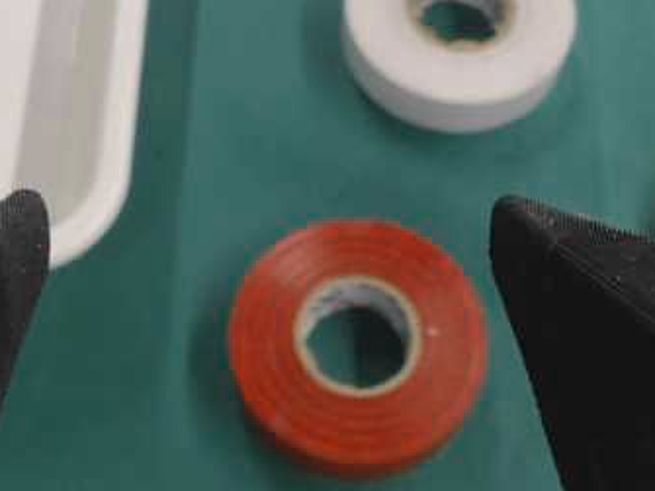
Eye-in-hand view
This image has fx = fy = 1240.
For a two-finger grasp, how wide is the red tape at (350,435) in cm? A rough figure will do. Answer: 7 centimetres.
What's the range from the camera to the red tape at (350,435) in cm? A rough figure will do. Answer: 34 centimetres.
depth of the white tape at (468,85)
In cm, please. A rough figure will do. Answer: 40 centimetres.
